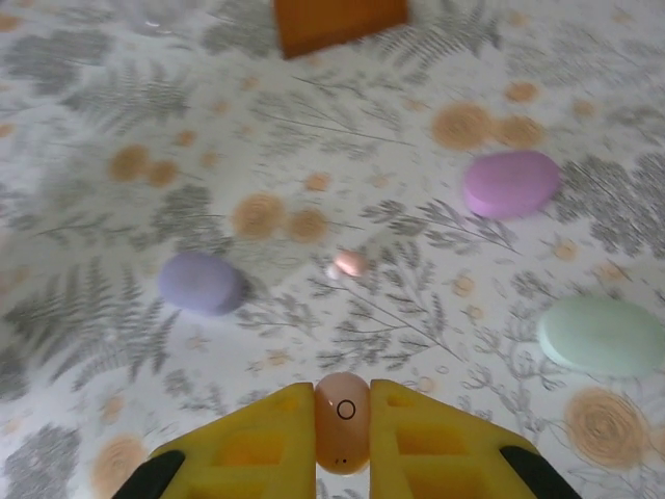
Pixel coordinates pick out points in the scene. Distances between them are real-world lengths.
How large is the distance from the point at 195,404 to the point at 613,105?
1.197 ft

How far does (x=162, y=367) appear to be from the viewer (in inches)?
11.11

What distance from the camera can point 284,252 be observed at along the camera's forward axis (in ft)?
0.985

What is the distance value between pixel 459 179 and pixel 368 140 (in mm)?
79

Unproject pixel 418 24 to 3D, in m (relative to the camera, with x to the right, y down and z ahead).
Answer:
(0.075, -0.205, 0.367)

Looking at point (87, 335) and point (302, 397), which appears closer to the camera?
point (302, 397)

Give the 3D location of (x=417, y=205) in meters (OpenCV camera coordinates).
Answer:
(0.059, -0.032, 0.295)

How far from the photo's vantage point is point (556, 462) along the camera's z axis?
217mm

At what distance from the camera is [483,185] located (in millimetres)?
262

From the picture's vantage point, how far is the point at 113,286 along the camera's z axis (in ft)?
1.042

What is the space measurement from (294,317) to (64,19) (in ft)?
1.598

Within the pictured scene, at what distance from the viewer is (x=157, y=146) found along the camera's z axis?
14.54 inches

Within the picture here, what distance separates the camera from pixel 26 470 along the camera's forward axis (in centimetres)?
27.1

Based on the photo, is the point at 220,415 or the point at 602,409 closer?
the point at 602,409

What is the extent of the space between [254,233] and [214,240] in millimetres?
33

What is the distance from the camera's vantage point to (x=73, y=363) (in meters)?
0.297

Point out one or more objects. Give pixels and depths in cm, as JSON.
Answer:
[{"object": "small pink earbud", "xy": [343, 424], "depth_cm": 8.6}]

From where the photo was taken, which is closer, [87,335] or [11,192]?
[87,335]
